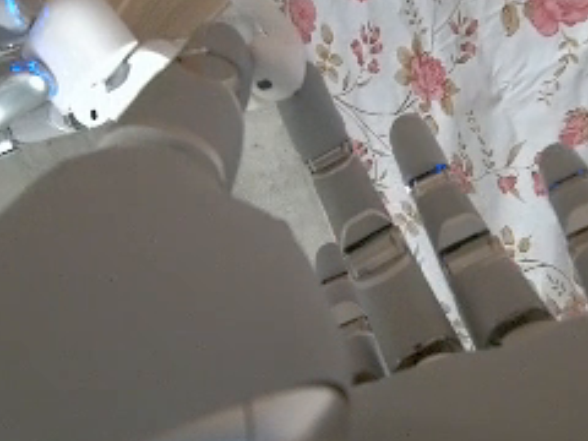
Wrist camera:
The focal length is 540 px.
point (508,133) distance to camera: 0.578 meters.
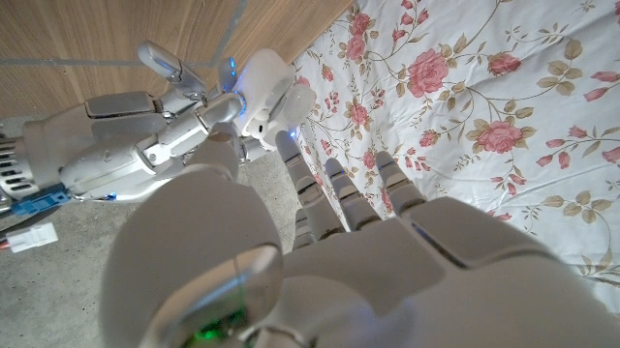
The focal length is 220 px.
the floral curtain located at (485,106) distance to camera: 0.405 meters.
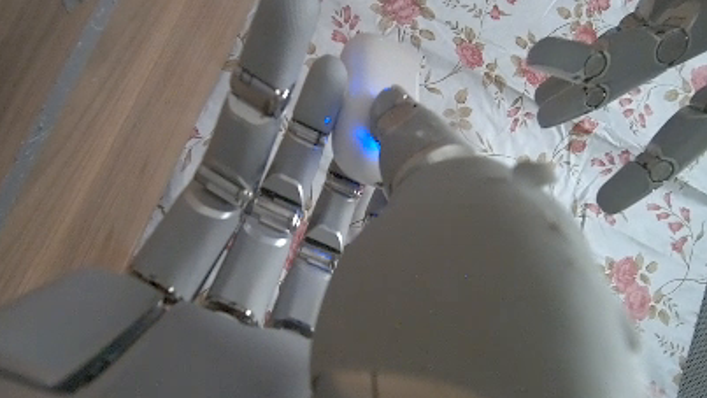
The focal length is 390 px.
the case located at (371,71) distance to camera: 0.143 meters.
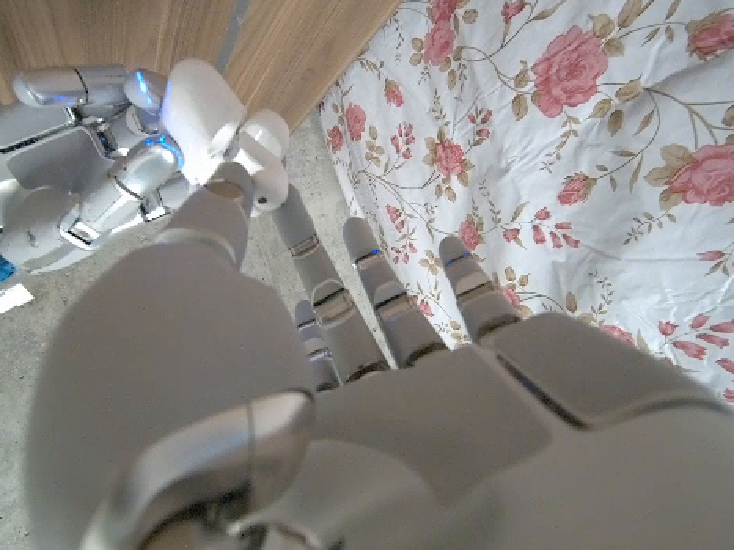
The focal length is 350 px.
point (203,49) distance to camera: 0.444 meters.
